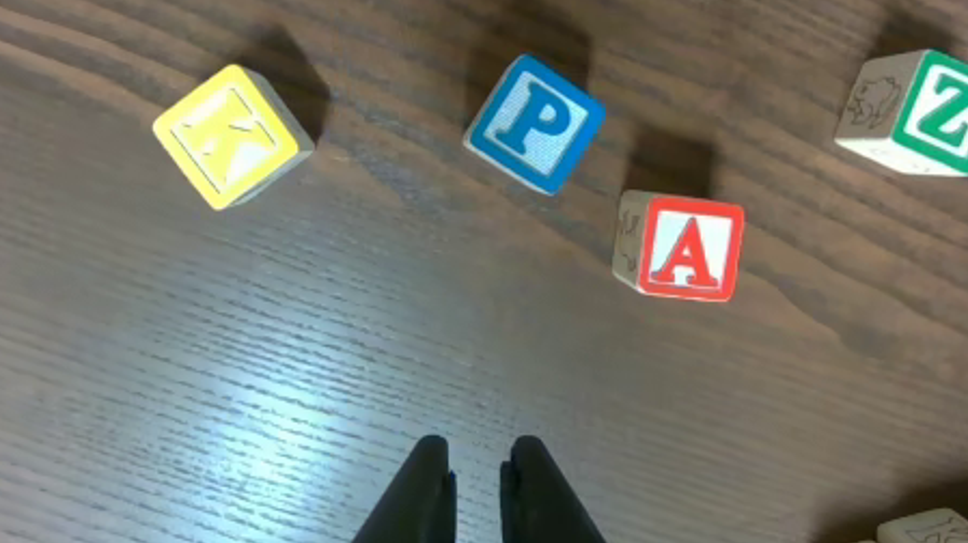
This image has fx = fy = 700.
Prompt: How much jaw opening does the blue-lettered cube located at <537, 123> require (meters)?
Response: About 0.031 m across.

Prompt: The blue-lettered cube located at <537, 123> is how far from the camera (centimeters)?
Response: 19.9 cm from the camera.

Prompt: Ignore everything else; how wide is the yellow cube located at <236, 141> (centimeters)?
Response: I'd put it at 3.3 cm.

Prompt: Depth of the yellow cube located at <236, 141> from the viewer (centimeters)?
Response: 19.3 cm from the camera.

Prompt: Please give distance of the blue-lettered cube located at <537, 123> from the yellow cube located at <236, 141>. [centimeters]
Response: Around 8.4 cm.

